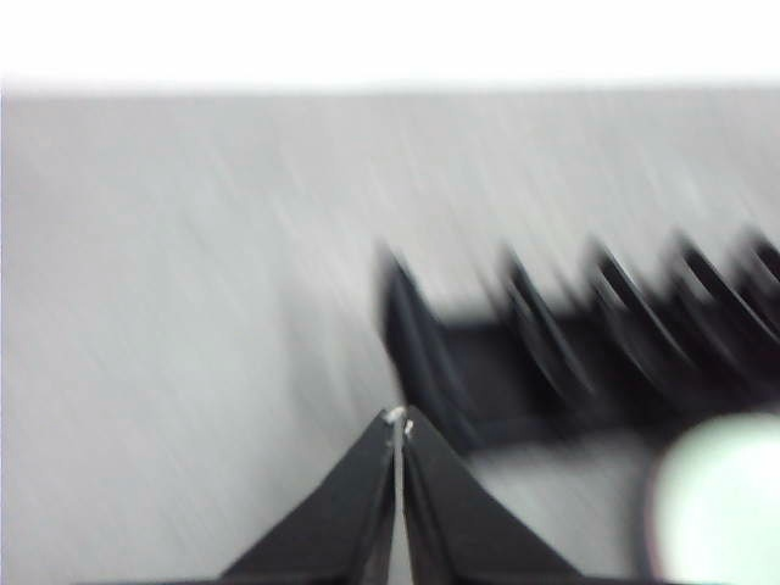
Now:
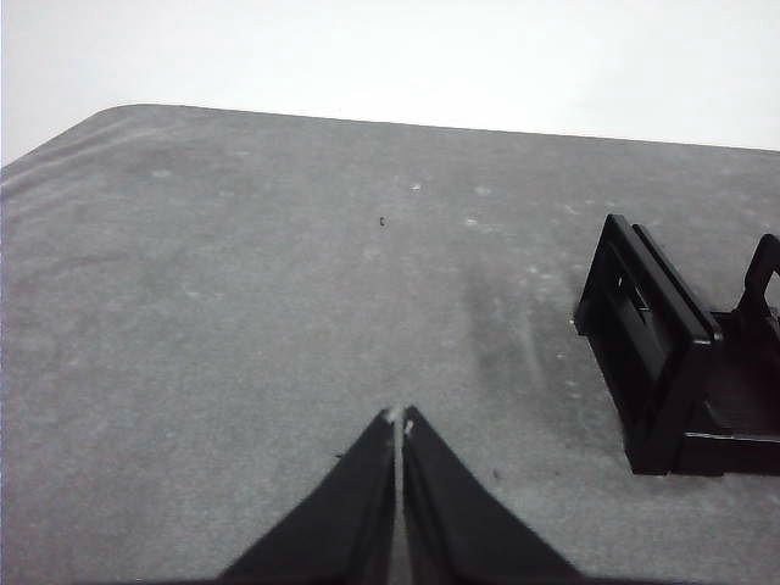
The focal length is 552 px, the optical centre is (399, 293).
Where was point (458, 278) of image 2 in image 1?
[276, 303]
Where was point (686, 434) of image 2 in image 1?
hidden
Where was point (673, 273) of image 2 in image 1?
[428, 331]
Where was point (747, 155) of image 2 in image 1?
[548, 100]
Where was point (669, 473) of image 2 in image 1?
hidden
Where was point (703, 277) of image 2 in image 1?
[490, 263]
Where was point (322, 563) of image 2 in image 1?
on the gripper
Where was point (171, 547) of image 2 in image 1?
out of view
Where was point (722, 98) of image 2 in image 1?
[522, 47]
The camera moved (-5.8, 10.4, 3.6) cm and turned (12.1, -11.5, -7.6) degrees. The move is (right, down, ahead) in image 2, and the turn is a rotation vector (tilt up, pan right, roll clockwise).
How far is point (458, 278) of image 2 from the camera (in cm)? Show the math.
In image 1: (276, 303)
Lens distortion: small
Corrected for the turn = (276, 303) rotated by (-12.1, 11.5, 7.6) degrees = (379, 411)
Shift in y = 411 − 278 = 133 px
Pixels from centre = 411 − 293 = 118 px
Depth = (focal length × move down − pixels from centre × move ahead) ÷ shift = (552 × 10.4 − 118 × 3.6) ÷ 133 = (5740.8 − 424.8) ÷ 133 = 5316 ÷ 133 = 40.0 cm
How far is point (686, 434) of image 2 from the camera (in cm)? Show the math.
In image 1: hidden, so can't triangulate
Estimated depth ≈ 25.2 cm
